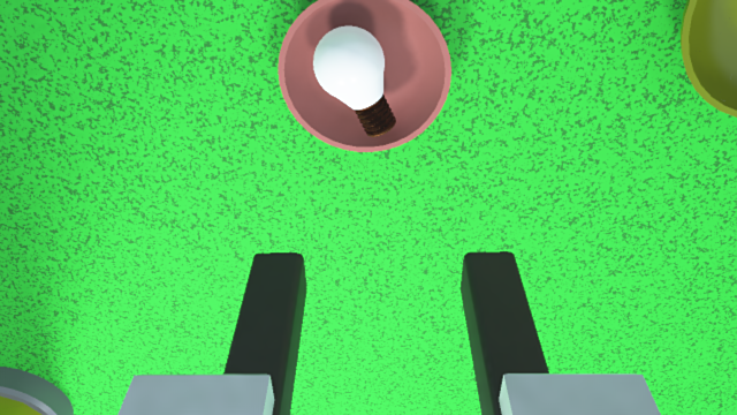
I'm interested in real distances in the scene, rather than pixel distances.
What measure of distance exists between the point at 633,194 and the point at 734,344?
16.4cm

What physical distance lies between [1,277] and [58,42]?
18.7cm

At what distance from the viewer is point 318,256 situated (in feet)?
1.226

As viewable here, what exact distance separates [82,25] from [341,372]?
292 millimetres

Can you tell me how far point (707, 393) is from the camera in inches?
17.49

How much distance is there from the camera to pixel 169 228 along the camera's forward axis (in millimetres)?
364

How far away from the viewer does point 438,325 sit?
0.408 m

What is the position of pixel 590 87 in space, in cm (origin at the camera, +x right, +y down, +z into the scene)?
(11.5, -6.2, 30.1)

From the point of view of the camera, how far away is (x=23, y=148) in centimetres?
33.2

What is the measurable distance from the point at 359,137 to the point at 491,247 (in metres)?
0.119

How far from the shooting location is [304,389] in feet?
1.492

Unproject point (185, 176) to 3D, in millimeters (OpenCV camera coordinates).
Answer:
(-107, -18, 340)

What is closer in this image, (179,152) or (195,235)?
(179,152)

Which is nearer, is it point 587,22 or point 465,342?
point 587,22

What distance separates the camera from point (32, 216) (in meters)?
0.361

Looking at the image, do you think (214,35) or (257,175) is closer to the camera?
(214,35)

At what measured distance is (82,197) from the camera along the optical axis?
35.1 centimetres
